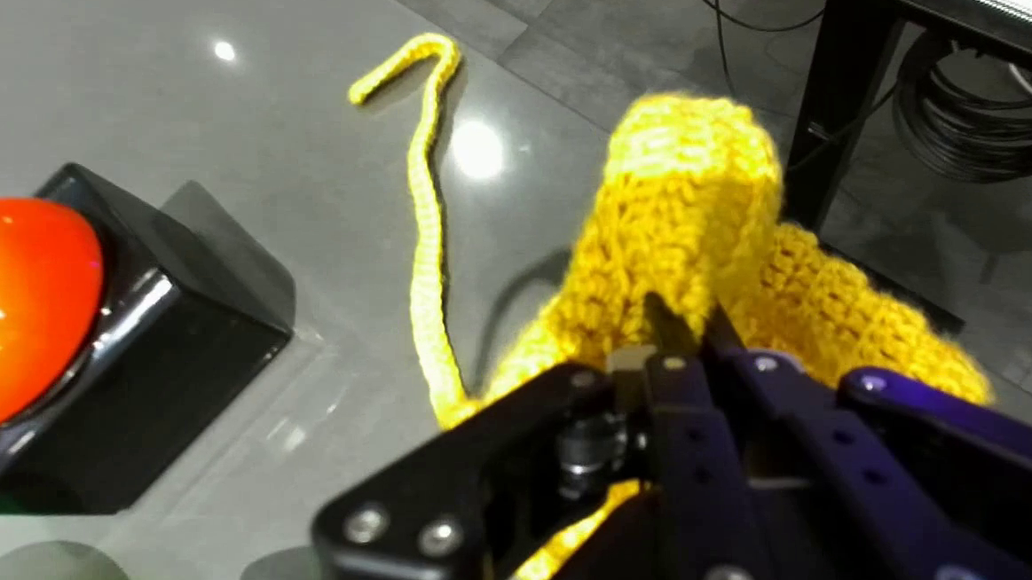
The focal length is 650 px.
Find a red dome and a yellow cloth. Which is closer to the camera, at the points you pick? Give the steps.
Red dome: at (49, 242), depth ≈ 22.6 cm
Yellow cloth: at (684, 238), depth ≈ 16.6 cm
Depths: 16.6 < 22.6
Closer to the camera: yellow cloth
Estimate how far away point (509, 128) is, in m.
0.32
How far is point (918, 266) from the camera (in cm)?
118.2
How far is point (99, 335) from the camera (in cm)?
23.0
